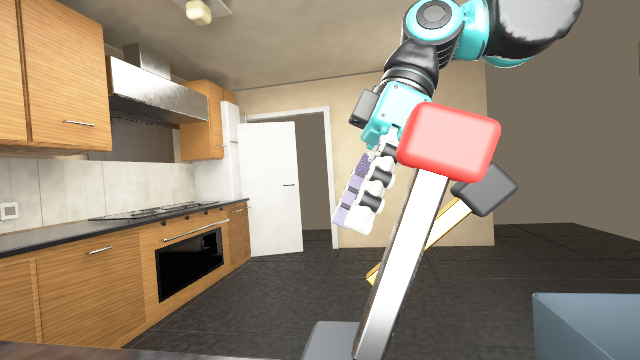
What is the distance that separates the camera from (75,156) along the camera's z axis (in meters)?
2.609

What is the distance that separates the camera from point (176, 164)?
12.460ft

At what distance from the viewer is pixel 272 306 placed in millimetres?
2650

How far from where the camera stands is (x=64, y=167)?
8.028 ft

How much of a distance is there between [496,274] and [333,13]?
3.123m

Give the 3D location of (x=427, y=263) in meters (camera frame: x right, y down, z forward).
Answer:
(1.316, 1.022, 3.536)

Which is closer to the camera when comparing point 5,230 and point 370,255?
point 5,230

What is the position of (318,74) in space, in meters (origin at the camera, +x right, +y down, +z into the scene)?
(-0.023, -1.613, 4.418)

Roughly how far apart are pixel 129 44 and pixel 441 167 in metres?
3.576

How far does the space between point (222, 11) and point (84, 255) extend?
7.063 ft

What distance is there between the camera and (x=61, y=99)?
1.998m

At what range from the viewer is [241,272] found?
3674mm

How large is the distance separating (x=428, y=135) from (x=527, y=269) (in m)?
3.804

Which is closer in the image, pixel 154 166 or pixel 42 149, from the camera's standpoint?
pixel 42 149

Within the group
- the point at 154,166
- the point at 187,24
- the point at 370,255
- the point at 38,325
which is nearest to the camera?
the point at 38,325

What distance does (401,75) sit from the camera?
0.317 metres

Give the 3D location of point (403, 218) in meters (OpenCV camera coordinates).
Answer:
(0.054, 0.025, 0.188)

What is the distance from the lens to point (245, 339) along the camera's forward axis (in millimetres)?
2136

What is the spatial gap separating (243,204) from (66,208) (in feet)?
6.640

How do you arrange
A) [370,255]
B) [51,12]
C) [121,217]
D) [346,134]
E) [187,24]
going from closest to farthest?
[51,12] → [121,217] → [187,24] → [370,255] → [346,134]

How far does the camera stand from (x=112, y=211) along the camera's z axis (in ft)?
9.371

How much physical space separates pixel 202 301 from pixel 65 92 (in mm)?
2096

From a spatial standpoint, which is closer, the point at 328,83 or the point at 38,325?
the point at 38,325
